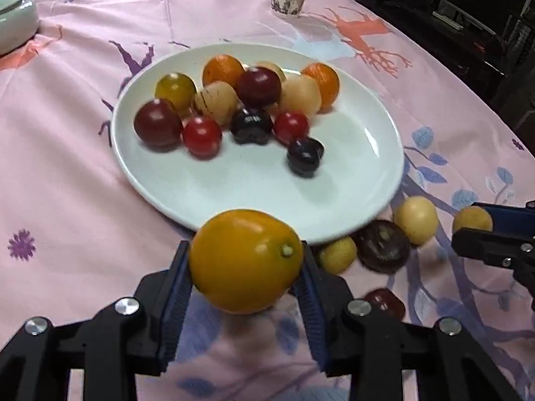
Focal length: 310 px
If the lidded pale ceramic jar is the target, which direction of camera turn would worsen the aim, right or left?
right

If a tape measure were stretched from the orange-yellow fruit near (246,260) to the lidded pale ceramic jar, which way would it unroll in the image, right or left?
left

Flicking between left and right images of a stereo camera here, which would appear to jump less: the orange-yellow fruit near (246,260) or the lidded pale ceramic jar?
the lidded pale ceramic jar

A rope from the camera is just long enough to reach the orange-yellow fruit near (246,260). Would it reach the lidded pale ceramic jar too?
no

